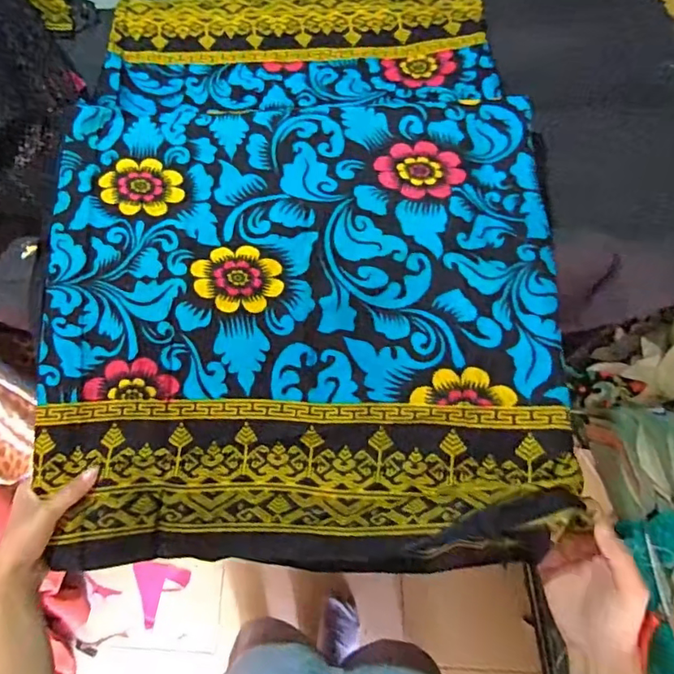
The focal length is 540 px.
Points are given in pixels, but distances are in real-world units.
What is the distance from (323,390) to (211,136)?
11.64 inches

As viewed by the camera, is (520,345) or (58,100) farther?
(58,100)

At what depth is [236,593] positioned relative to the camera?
3.886ft

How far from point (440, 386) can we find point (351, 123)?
29.2 centimetres

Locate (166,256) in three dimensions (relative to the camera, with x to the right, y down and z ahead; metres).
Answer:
(-0.170, -0.080, 0.512)

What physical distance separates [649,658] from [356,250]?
54.9 centimetres

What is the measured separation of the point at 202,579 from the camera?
3.915 feet

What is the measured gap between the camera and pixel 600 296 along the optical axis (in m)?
0.600

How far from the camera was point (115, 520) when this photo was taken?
1.582 ft

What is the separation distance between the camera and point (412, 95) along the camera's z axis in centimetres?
64.8

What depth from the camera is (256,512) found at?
20.22 inches

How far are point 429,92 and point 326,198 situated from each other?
22.5cm

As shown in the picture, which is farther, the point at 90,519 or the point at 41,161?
the point at 41,161

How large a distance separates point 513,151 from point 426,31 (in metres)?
0.255

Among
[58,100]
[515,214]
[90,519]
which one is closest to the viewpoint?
[90,519]

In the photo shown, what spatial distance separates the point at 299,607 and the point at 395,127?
0.997 meters

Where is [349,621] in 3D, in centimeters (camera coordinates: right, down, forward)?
(1.9, 58.0, 114.3)

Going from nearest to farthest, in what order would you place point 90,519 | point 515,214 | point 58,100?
point 90,519, point 515,214, point 58,100

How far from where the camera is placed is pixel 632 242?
57.8 centimetres

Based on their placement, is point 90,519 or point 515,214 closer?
point 90,519

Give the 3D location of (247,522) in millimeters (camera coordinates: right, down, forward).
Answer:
(-87, 175, 513)

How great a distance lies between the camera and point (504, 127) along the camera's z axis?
0.559 meters

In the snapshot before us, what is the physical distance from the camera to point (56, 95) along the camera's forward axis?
1.923 ft
